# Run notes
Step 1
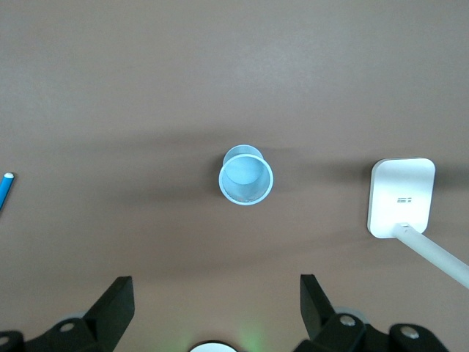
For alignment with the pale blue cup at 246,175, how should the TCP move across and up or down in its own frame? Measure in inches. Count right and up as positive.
[1.3, 0.7]
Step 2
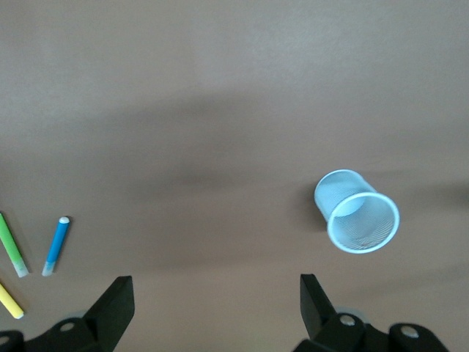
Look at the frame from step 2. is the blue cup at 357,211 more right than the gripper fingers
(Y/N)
Y
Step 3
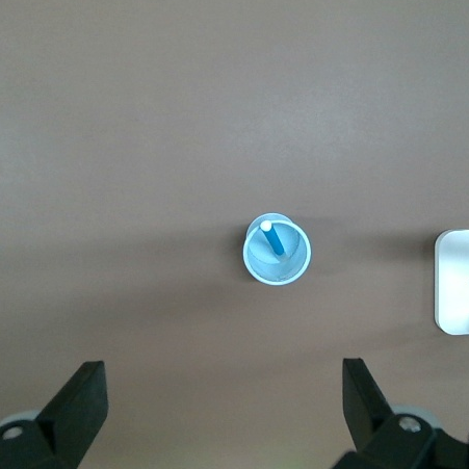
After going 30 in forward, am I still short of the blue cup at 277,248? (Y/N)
N
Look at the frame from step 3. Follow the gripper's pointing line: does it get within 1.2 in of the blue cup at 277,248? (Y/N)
N
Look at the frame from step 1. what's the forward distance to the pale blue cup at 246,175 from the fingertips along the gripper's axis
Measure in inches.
15.7
